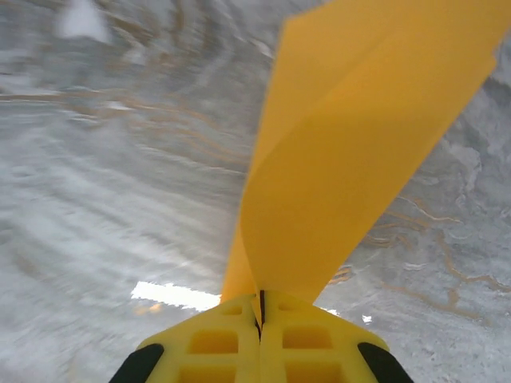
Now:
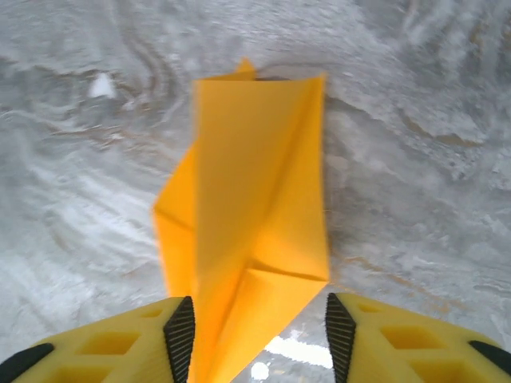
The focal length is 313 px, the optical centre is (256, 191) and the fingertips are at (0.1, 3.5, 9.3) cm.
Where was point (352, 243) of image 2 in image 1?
[479, 259]
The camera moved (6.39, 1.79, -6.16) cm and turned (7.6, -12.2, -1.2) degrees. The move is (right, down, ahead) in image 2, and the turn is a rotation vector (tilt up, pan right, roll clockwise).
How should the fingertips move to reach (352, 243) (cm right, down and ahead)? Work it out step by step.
Match in image 1: (479, 259)
Lens distortion: small
With the camera's turn undone = (479, 259) rotated by (-7.6, 12.2, 1.2) degrees = (612, 331)
Shift in x = 612 − 352 = 260 px
Pixels from centre = 612 − 256 = 356 px
Depth = (focal length × move right − pixels from centre × move ahead) / shift = (313 × 6.39 − 356 × (-6.16)) / 260 = (2000.07 − (-2192.96)) / 260 = 4193.03 / 260 = 16.1 cm
Right of the camera = (x − centre x) × depth / focal length = (352 − 256) × 16.1 / 313 = 4.9 cm
Down from the camera = (y − centre y) × depth / focal length = (243 − 191) × 16.1 / 313 = 2.7 cm
Offset = (right, down, depth) − fingertips = (4.9, 2.7, 16.1) − (0.1, 3.5, 9.3) = (4.8, -0.8, 6.8) cm
If I closed now, would that point be between the fingertips? no
